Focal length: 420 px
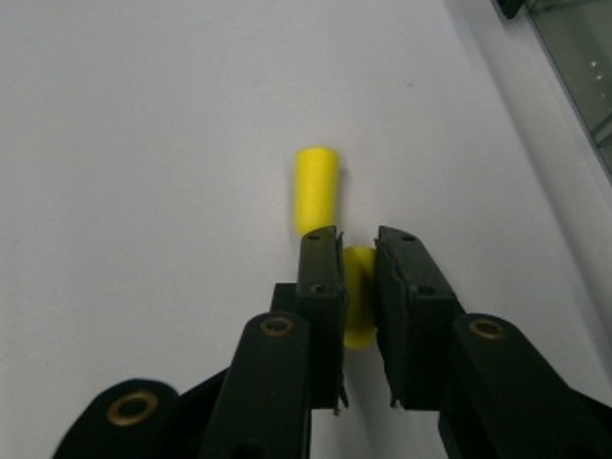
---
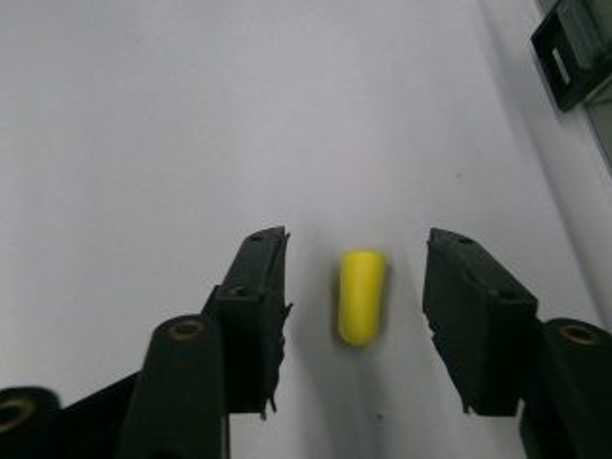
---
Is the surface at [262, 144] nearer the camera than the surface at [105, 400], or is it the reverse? the surface at [105, 400]
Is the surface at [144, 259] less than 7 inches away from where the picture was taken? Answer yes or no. yes
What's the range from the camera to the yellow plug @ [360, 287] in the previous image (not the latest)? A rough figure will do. 4 inches
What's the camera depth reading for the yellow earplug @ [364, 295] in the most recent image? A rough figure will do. 4 inches
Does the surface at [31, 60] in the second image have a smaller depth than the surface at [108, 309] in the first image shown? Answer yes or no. no
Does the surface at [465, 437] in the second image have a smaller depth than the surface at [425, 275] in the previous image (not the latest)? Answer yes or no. no
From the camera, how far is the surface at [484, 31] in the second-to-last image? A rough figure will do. 5 inches
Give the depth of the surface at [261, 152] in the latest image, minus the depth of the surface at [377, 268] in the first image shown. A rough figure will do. 2 inches
